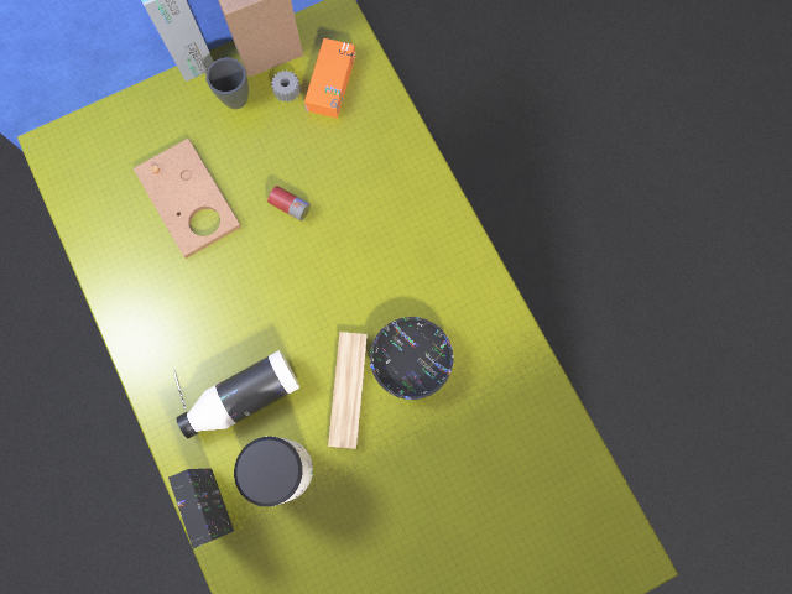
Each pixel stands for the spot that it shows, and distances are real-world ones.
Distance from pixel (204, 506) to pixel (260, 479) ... 71 millimetres
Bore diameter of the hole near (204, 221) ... 41 millimetres
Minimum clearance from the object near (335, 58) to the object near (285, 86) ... 16 millimetres
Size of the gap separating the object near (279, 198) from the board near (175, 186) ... 46 millimetres
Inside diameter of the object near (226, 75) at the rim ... 45 millimetres
